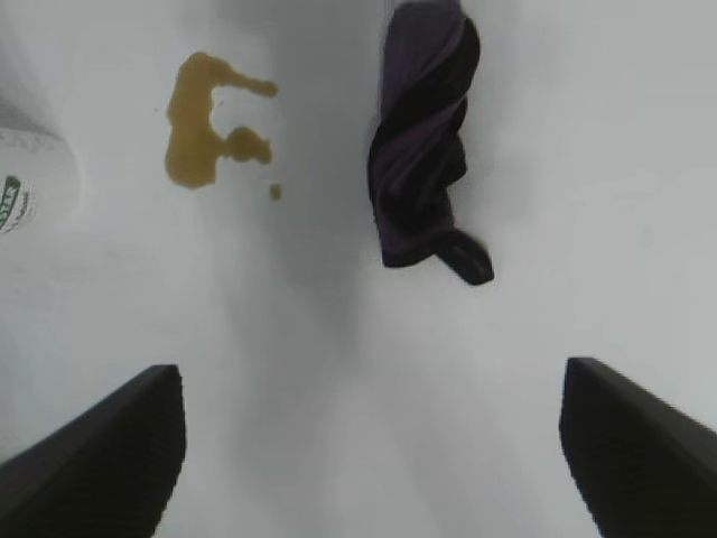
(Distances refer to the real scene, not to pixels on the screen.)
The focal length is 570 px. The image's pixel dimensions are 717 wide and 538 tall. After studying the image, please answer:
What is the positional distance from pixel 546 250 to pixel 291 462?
19.7 centimetres

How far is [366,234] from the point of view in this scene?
1.016ft

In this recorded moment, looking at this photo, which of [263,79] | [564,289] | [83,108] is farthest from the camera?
[83,108]

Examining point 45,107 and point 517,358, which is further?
point 45,107

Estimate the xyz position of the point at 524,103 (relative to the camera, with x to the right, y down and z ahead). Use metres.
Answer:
(0.077, -0.072, 0.273)

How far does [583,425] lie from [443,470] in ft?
0.716

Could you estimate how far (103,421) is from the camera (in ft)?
0.305

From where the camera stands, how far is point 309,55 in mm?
308

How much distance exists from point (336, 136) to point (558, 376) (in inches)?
6.58

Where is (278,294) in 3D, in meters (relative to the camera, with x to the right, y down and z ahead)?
(-0.049, 0.023, 0.336)

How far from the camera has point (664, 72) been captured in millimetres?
251

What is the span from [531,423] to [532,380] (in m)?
0.022

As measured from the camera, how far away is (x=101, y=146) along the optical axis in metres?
0.371

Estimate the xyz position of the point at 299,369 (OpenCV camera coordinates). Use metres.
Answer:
(-0.037, 0.067, 0.338)

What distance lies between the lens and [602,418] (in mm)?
103

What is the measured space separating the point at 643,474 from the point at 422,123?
191mm

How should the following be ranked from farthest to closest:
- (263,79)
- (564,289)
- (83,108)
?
(83,108)
(263,79)
(564,289)

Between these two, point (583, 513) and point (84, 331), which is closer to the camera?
point (583, 513)

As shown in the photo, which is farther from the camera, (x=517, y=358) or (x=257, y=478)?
(x=257, y=478)

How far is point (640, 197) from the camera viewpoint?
26.0 cm

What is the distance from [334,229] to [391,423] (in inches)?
4.43

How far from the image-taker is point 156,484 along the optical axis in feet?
0.351

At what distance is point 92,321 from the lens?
395 mm
